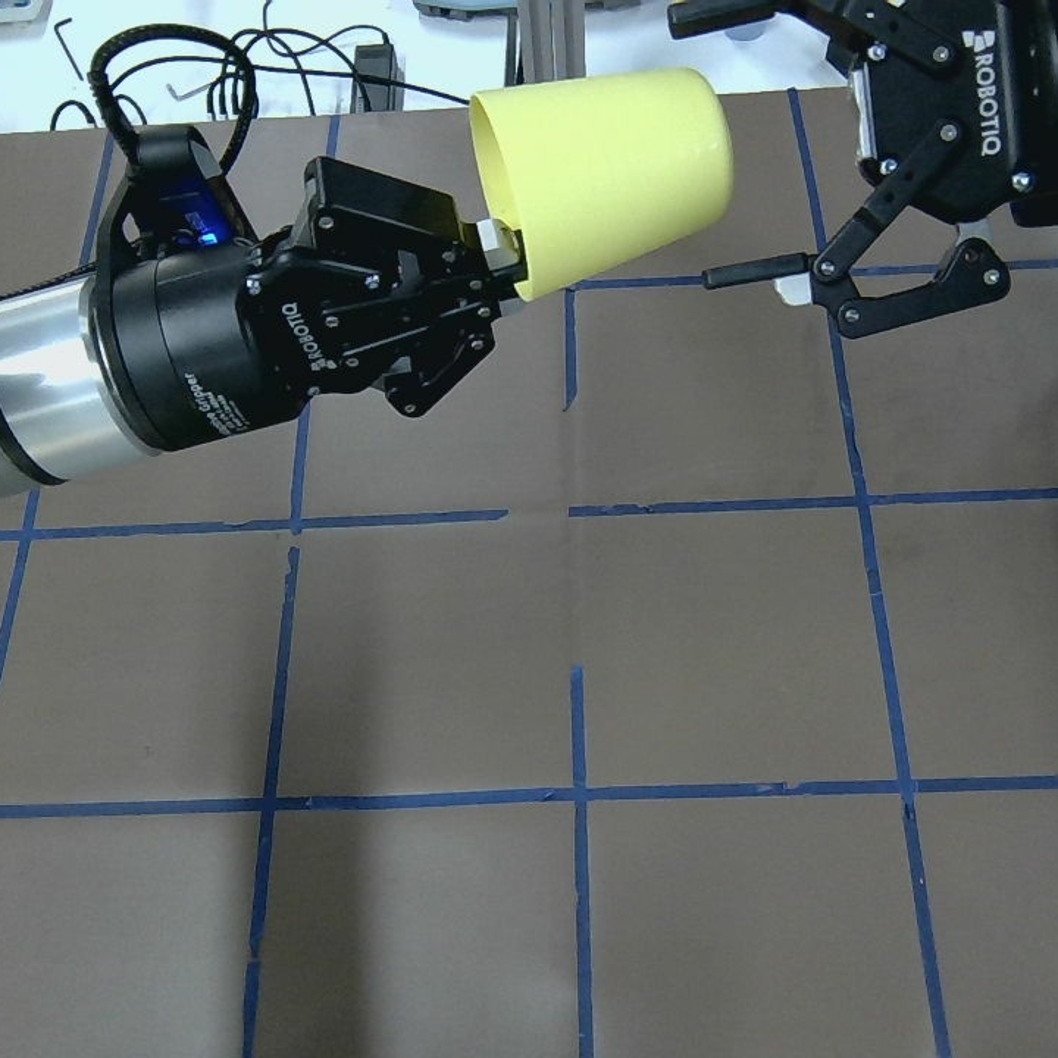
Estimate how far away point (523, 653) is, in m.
0.83
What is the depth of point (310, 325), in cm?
40.6
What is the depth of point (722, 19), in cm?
36.9
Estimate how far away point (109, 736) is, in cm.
82.7
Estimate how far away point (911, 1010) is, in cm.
71.4
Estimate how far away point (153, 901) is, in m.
0.77
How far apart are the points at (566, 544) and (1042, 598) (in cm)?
38.9
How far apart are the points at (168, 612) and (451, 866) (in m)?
0.32
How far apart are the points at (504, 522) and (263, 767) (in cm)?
27.9
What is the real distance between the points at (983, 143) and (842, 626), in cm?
53.1
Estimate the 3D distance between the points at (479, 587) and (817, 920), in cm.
36.5
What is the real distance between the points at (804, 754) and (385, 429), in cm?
45.6
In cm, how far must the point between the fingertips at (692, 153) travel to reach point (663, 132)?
2.6
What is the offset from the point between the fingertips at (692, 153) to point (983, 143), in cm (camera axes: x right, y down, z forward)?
9.5, 0.8, -3.1
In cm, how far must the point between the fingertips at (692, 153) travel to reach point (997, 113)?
10.4
